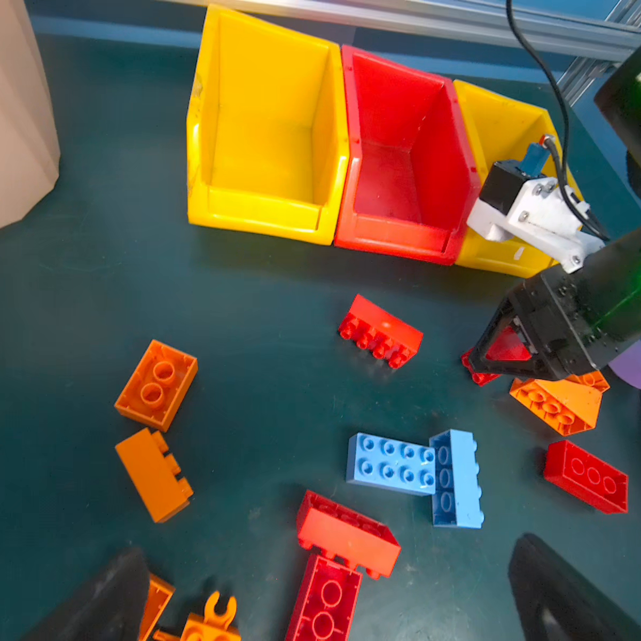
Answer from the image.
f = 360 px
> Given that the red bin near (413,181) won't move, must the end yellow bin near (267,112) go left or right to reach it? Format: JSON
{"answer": "right"}
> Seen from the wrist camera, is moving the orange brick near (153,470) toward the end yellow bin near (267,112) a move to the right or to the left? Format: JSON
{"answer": "right"}
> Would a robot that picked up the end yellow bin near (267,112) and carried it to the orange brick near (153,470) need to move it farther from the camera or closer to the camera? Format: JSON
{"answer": "closer"}
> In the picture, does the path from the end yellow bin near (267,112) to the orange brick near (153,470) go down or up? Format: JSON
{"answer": "down"}
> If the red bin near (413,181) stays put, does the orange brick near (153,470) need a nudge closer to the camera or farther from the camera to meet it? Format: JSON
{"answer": "farther"}
